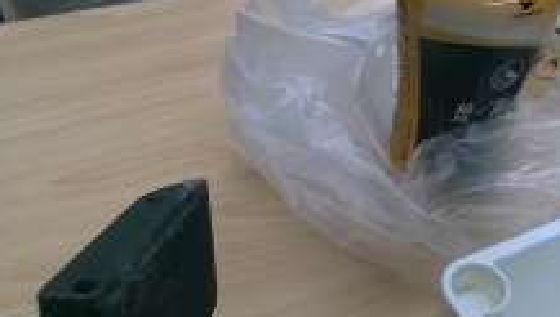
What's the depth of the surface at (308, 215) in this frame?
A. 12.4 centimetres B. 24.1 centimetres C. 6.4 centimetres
B. 24.1 centimetres
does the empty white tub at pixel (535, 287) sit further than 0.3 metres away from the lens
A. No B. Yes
A. No
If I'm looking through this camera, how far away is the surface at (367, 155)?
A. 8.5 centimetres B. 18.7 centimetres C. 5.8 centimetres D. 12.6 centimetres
B. 18.7 centimetres
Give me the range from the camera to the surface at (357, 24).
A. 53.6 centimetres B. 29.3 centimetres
B. 29.3 centimetres
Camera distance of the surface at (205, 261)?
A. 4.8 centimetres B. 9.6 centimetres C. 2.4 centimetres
B. 9.6 centimetres
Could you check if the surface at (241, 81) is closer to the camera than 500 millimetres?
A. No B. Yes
B. Yes
